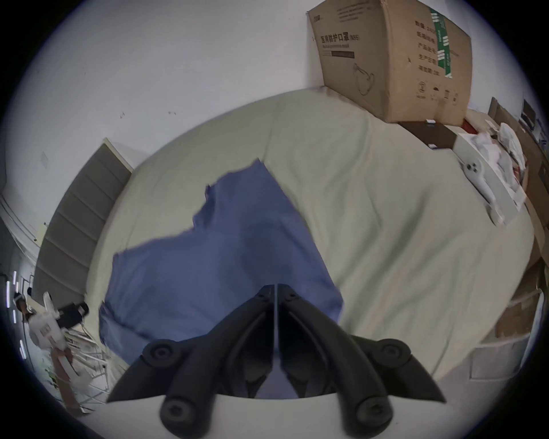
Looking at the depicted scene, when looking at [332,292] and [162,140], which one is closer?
[332,292]

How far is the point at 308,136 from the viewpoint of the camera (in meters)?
0.41

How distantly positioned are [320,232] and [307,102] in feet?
2.02

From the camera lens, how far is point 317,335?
55 millimetres

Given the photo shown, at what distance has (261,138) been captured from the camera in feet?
1.52

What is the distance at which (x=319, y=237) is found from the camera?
0.799ft

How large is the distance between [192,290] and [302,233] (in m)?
0.22

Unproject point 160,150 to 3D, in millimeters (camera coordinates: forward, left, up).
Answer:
(839, 755, 459)

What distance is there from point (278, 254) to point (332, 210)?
0.381 ft

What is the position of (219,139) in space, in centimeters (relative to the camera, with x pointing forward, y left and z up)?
(55.8, 21.3, 31.1)

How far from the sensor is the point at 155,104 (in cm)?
64.5

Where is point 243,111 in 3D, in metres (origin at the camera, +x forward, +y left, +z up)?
(0.707, 0.161, 0.561)

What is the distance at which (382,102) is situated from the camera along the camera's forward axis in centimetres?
34.7

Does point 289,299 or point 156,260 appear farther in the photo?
point 156,260

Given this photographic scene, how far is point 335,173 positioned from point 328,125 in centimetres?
22.4

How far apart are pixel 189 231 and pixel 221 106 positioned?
833 mm

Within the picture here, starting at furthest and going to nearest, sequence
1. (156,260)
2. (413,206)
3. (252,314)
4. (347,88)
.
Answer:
1. (347,88)
2. (156,260)
3. (413,206)
4. (252,314)

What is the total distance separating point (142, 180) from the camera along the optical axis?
0.65 metres

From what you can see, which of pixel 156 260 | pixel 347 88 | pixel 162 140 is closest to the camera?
pixel 156 260

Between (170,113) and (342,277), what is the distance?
1.17 metres

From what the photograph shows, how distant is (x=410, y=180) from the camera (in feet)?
0.81

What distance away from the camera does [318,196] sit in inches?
11.23

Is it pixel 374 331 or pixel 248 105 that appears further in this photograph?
pixel 248 105
